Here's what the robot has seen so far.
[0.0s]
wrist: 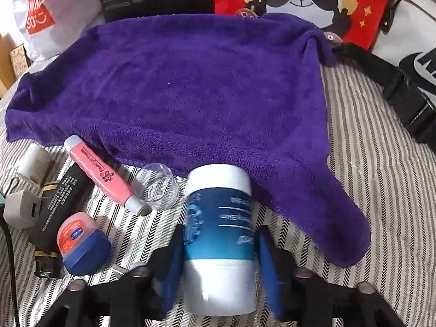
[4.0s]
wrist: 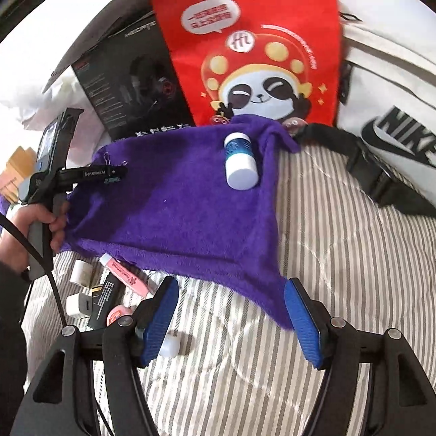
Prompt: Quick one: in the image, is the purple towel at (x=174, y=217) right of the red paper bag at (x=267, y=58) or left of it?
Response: left

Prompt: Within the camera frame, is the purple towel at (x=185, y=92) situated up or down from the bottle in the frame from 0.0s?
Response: up

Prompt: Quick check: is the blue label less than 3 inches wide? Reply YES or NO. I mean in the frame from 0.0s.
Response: YES

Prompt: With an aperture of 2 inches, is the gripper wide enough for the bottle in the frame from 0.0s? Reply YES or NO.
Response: YES

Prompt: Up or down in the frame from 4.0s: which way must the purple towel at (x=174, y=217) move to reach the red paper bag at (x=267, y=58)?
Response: up

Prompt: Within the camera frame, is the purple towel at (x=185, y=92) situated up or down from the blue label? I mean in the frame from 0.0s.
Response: up

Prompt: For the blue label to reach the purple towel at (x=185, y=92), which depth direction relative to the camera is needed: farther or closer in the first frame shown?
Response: farther

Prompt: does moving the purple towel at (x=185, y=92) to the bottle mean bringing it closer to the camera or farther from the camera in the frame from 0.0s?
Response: closer

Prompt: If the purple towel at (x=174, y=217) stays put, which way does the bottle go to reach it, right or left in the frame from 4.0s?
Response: left

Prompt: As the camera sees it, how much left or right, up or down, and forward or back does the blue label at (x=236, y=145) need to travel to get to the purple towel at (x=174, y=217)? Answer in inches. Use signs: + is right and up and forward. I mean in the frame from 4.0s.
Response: [-2.9, -3.4, +0.2]

